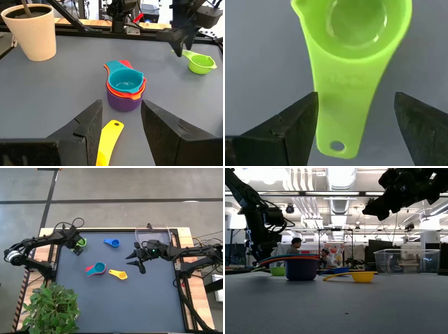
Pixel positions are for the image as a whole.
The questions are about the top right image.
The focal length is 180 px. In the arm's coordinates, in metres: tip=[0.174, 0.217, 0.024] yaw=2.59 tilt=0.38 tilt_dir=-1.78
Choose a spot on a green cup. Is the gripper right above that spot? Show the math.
Green cup: pixel (352, 39)
Spot straight below the gripper: (357, 99)
Offset right in the image ≈ -0.004 m
Offset up in the image ≈ 0.040 m
Image right, in the arm's axes = (cos(yaw), sin(yaw)) = (cos(2.59), sin(2.59)) = (-0.852, 0.524)
Image up, in the arm's axes = (-sin(yaw), cos(yaw)) = (-0.524, -0.852)
Move = offset right × image right + offset up × image up = -0.004 × (-0.852, 0.524) + 0.040 × (-0.524, -0.852) = (-0.018, -0.036) m
New position = tip + move = (0.174, 0.217) + (-0.018, -0.036) = (0.156, 0.181) m
Distance to move = √((-0.018)² + (-0.036)²) = 0.040 m
Lined up (within 0.02 m)? 0.040 ≥ 0.02, so no
